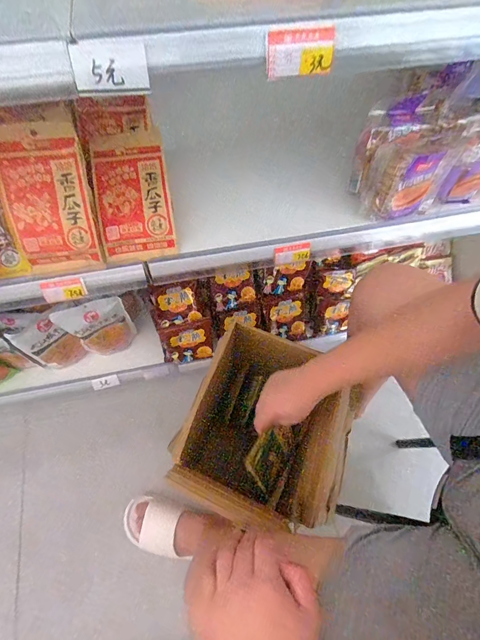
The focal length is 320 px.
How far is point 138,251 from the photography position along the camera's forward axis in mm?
583

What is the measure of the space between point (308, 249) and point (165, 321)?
0.42 metres

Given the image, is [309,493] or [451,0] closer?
[451,0]

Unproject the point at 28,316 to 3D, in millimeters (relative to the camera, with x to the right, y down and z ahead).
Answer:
(-484, -8, 726)

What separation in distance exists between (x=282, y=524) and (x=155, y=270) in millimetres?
504

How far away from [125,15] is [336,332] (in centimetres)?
84.2

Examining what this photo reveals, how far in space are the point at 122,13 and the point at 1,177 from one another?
0.31m

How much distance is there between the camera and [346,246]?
26.58 inches

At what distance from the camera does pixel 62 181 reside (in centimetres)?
51.3

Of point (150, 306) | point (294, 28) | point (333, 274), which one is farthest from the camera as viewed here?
point (333, 274)

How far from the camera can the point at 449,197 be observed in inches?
26.93

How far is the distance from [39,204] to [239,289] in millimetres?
515

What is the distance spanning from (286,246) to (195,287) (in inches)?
12.68

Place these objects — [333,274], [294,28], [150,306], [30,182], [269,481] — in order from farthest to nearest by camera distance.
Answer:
[333,274]
[150,306]
[269,481]
[30,182]
[294,28]

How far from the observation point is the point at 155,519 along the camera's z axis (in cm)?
83.2

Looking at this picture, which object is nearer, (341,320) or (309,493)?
(309,493)

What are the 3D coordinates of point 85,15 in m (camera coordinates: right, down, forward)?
(-0.238, -0.469, 0.499)

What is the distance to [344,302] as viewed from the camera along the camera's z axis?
0.95m

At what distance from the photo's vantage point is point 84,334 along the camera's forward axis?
80.3 cm

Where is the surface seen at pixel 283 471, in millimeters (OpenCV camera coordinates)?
(80, 280, 596)

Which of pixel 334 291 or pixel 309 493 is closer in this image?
pixel 309 493

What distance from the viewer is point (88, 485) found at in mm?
1035

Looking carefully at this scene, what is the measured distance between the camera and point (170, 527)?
0.82 m
